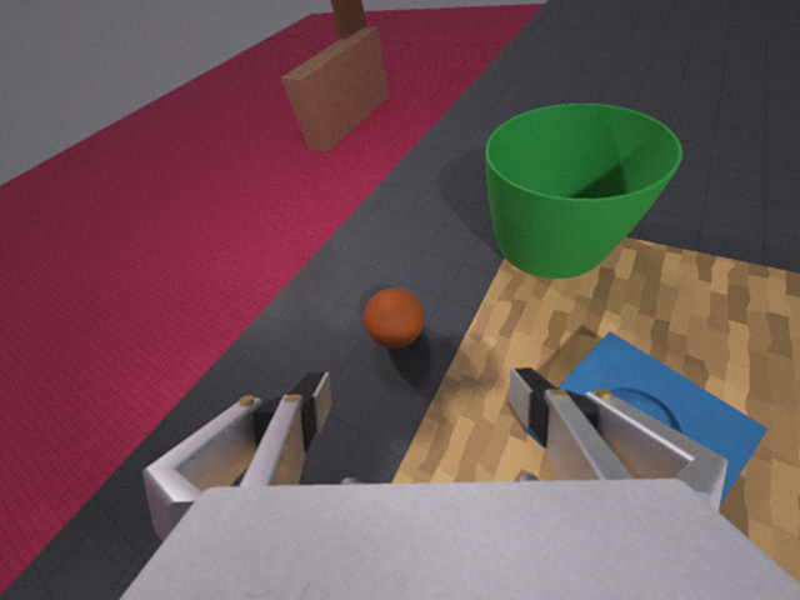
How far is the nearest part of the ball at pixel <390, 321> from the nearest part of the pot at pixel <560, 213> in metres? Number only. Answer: 0.076
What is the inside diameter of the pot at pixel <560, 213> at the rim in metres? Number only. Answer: 0.104
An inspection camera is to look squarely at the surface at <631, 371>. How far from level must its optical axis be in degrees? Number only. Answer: 90
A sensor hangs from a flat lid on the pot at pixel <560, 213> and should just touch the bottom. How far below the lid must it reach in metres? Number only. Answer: 0.075
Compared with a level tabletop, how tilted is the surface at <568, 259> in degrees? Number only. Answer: 78
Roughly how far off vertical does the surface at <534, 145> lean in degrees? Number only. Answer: 8
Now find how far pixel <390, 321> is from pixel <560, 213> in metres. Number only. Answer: 0.114
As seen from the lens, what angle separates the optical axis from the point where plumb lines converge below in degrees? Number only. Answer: 38
